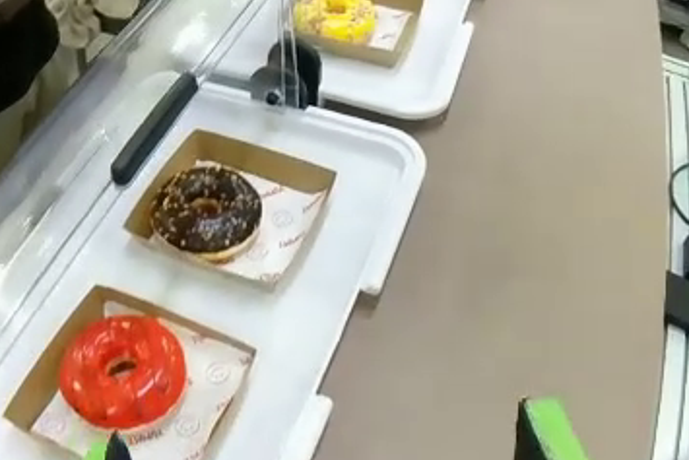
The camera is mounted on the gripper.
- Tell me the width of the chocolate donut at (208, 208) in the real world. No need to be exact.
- 0.09 m
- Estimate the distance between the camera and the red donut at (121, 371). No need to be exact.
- 0.49 m
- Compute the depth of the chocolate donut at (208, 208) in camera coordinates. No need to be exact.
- 0.59 m
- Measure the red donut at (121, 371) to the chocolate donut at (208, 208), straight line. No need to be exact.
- 0.16 m
